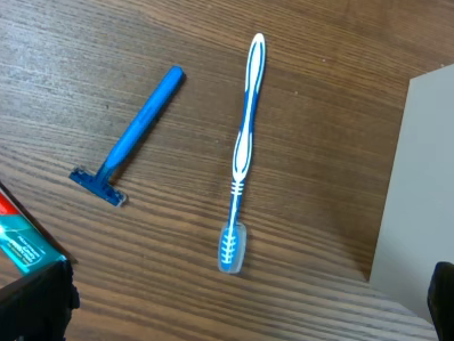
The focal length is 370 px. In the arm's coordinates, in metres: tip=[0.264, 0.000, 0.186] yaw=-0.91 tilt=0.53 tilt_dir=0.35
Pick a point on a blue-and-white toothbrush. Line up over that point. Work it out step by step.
Blue-and-white toothbrush: pixel (232, 246)
Where the gripper would land: (206, 204)
Gap right in the image ≈ 0.018 m
Gap up in the image ≈ -0.029 m
Image right, in the arm's axes = (cos(yaw), sin(yaw)) = (cos(-0.91), sin(-0.91)) = (0.614, -0.790)
Image up, in the arm's axes = (-sin(yaw), cos(yaw)) = (0.790, 0.614)
Move = gap right * image right + gap up * image up = 0.018 * (0.614, -0.790) + (-0.029) * (0.790, 0.614) = (-0.012, -0.032) m
Goal = tip + move = (0.264, 0.000) + (-0.012, -0.032) = (0.252, -0.032) m
Length of the move = sqrt((-0.012)^2 + (-0.032)^2) = 0.034 m
Lined up to begin with (within 0.02 m)? 0.034 >= 0.02, so no
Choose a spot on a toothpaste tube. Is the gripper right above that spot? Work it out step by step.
Toothpaste tube: pixel (18, 238)
Where the gripper would land: (206, 204)
Gap right in the image ≈ -0.129 m
Gap up in the image ≈ -0.021 m
Image right, in the arm's axes = (cos(yaw), sin(yaw)) = (cos(-0.91), sin(-0.91)) = (0.614, -0.790)
Image up, in the arm's axes = (-sin(yaw), cos(yaw)) = (0.790, 0.614)
Move = gap right * image right + gap up * image up = -0.129 * (0.614, -0.790) + (-0.021) * (0.790, 0.614) = (-0.096, 0.089) m
Goal = tip + move = (0.264, 0.000) + (-0.096, 0.089) = (0.168, 0.089) m
Length of the move = sqrt((-0.096)^2 + 0.089^2) = 0.131 m
Lined up (within 0.02 m)? 0.131 >= 0.02, so no
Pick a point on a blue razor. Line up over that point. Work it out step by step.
Blue razor: pixel (95, 181)
Where the gripper would land: (206, 204)
Gap right in the image ≈ -0.080 m
Gap up in the image ≈ 0.018 m
Image right, in the arm's axes = (cos(yaw), sin(yaw)) = (cos(-0.91), sin(-0.91)) = (0.614, -0.790)
Image up, in the arm's axes = (-sin(yaw), cos(yaw)) = (0.790, 0.614)
Move = gap right * image right + gap up * image up = -0.080 * (0.614, -0.790) + 0.018 * (0.790, 0.614) = (-0.035, 0.074) m
Goal = tip + move = (0.264, 0.000) + (-0.035, 0.074) = (0.229, 0.074) m
Length of the move = sqrt((-0.035)^2 + 0.074^2) = 0.082 m
Lined up to begin with (within 0.02 m)? 0.082 >= 0.02, so no
